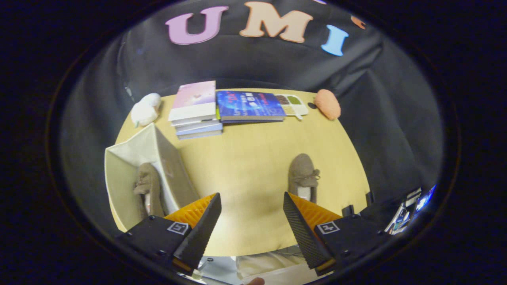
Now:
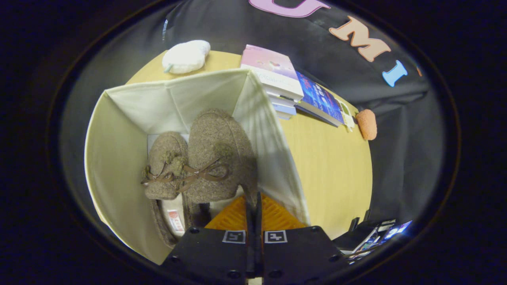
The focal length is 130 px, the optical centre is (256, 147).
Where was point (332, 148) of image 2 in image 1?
[277, 143]
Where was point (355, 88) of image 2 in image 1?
[305, 74]
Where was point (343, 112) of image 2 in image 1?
[289, 104]
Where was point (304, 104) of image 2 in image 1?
[226, 118]
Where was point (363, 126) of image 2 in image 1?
[321, 107]
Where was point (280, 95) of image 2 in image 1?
[201, 120]
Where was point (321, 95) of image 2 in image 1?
[249, 101]
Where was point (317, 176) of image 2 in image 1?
[258, 173]
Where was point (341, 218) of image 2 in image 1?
hidden
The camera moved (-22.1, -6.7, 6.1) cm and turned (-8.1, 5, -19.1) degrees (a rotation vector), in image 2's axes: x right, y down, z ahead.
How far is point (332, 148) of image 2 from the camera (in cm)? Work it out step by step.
Match in image 1: (277, 143)
Lens distortion: too large to triangulate
Depth ≈ 40.1 cm
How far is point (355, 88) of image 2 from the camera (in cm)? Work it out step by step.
Match in image 1: (305, 74)
Lens distortion: too large to triangulate
Depth ≈ 58.6 cm
